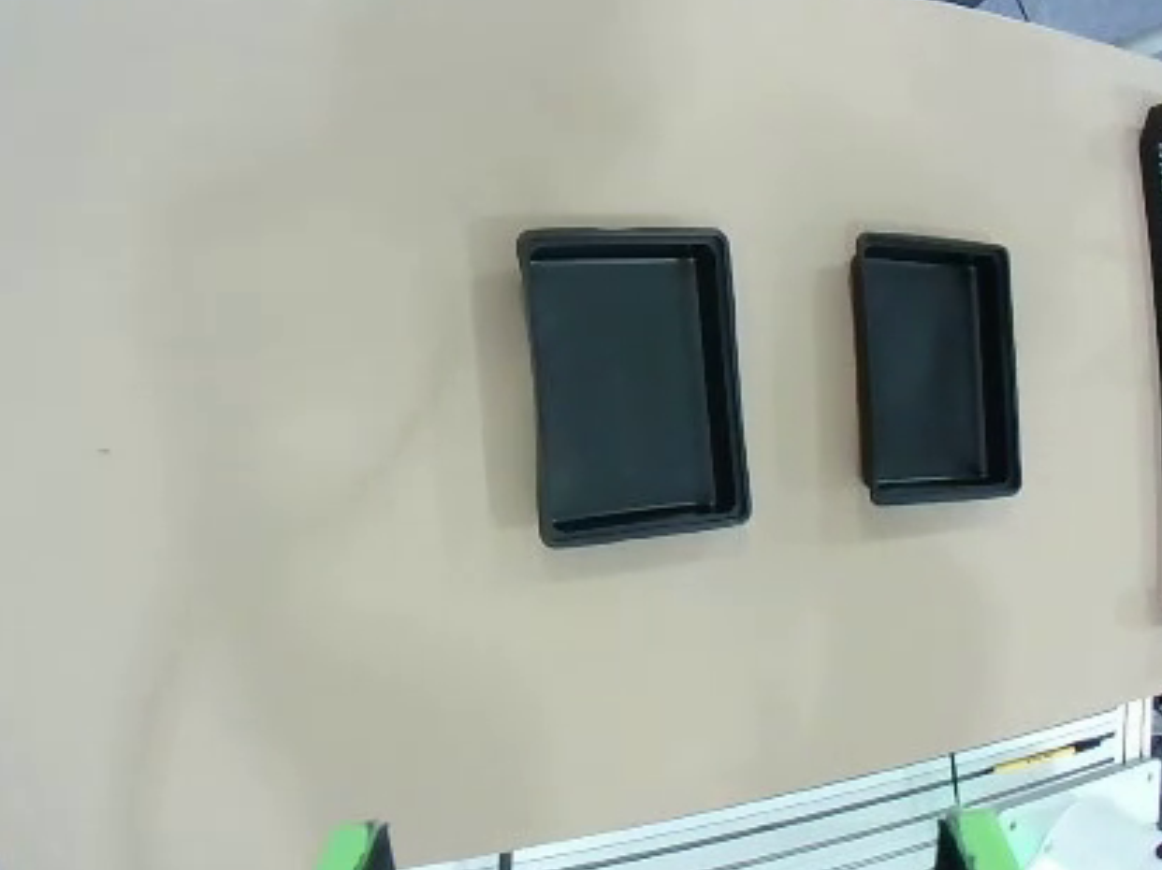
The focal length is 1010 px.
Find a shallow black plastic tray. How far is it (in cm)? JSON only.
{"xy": [630, 307], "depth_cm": 63.2}
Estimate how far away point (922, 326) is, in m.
0.72
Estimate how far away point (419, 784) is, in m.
0.60
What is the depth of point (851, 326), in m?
0.70
